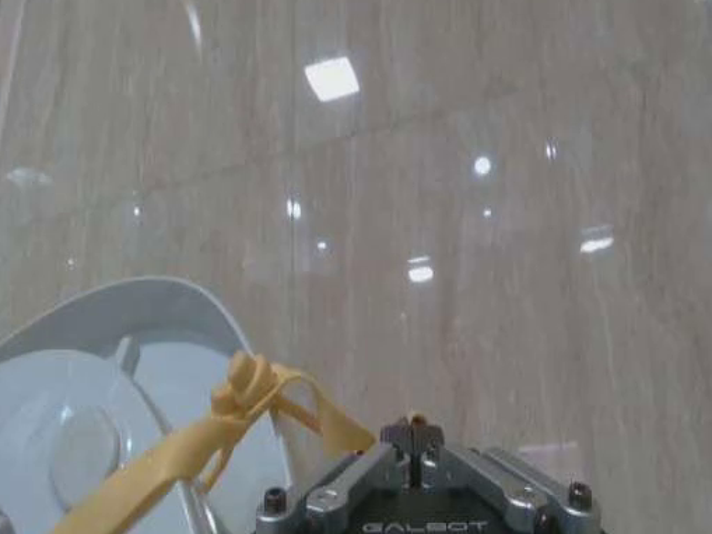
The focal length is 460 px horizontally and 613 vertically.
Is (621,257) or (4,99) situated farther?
(4,99)

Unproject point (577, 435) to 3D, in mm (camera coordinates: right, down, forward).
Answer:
(202, 115, 390)

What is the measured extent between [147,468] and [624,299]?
0.407 m

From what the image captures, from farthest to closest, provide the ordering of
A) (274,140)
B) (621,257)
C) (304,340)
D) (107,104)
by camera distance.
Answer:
(107,104), (274,140), (304,340), (621,257)

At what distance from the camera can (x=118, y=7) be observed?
2.535 feet

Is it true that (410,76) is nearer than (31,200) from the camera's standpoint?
Yes

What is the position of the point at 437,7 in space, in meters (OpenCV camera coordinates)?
(0.103, -0.243, 0.570)

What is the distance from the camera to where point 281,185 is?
578 mm

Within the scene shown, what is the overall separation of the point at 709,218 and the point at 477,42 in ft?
0.940

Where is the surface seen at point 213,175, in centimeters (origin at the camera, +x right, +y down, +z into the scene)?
(-18.6, -8.9, 61.7)

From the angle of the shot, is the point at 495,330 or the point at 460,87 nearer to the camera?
the point at 495,330

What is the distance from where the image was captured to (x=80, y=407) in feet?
0.705

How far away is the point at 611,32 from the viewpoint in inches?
18.95

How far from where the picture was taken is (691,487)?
34.7 centimetres

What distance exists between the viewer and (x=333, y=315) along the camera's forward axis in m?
0.507

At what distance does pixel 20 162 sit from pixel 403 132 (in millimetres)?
619

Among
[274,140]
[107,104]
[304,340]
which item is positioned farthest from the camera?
[107,104]

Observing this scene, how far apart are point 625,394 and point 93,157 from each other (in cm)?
73.4

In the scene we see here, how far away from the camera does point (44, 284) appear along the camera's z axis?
0.669 m

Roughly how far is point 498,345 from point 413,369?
8.8 centimetres

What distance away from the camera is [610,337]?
401 millimetres

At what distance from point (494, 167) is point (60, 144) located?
650mm

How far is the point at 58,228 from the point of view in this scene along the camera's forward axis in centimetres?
69.0
